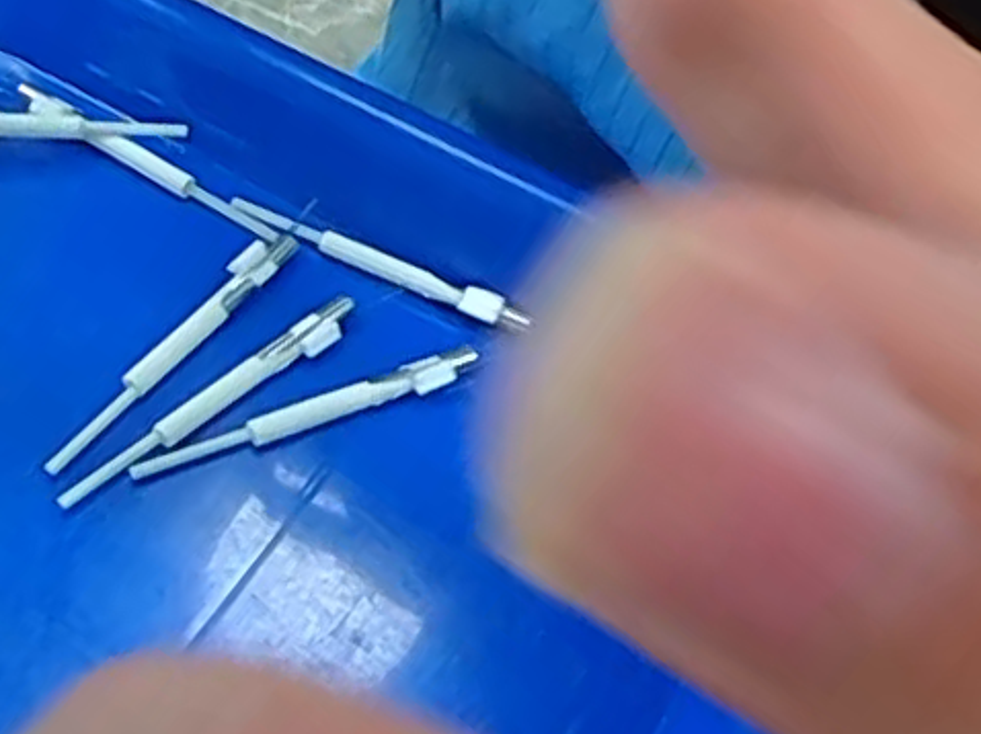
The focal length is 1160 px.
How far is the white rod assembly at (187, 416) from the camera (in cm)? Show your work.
Opposite edges: (58, 505), (354, 308)
True size ≈ 6.8 cm
Size in pixels = sqrt((354 - 58)^2 + (505 - 308)^2) = 356 px
Distance = focal length * true size / size in pixels = 1160 * 6.8 / 356 = 22.2 cm
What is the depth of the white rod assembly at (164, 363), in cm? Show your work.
Opposite edges: (285, 236), (46, 474)
True size ≈ 6.6 cm
Size in pixels = sqrt((285 - 46)^2 + (474 - 236)^2) = 337 px
Distance = focal length * true size / size in pixels = 1160 * 6.6 / 337 = 22.7 cm
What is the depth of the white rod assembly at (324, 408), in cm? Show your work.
Opposite edges: (128, 476), (480, 358)
True size ≈ 7.1 cm
Size in pixels = sqrt((480 - 128)^2 + (476 - 358)^2) = 371 px
Distance = focal length * true size / size in pixels = 1160 * 7.1 / 371 = 22.2 cm
